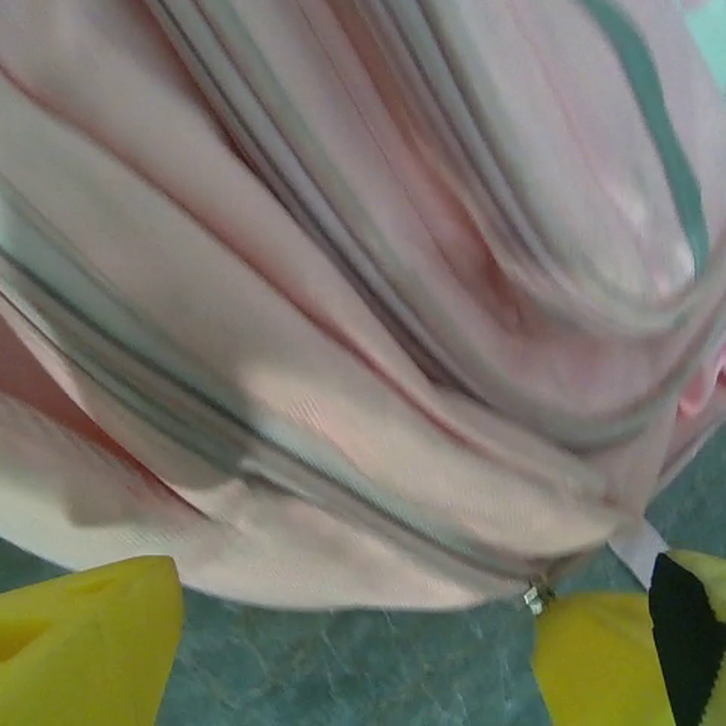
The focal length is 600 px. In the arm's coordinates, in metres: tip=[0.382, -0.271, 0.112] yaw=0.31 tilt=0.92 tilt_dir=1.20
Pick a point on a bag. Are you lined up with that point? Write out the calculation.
Bag: pixel (383, 303)
Spot straight below the gripper: (281, 562)
Gap right in the image ≈ 0.007 m
Gap up in the image ≈ 0.052 m
Image right, in the arm's axes = (cos(yaw), sin(yaw)) = (cos(0.31), sin(0.31)) = (0.952, 0.305)
Image up, in the arm's axes = (-sin(yaw), cos(yaw)) = (-0.305, 0.952)
Move = gap right × image right + gap up × image up = 0.007 × (0.952, 0.305) + 0.052 × (-0.305, 0.952) = (-0.009, 0.052) m
New position = tip + move = (0.382, -0.271) + (-0.009, 0.052) = (0.373, -0.219) m
Length of the move = √((-0.009)² + 0.052²) = 0.053 m
Lined up (within 0.02 m)? 0.053 ≥ 0.02, so no
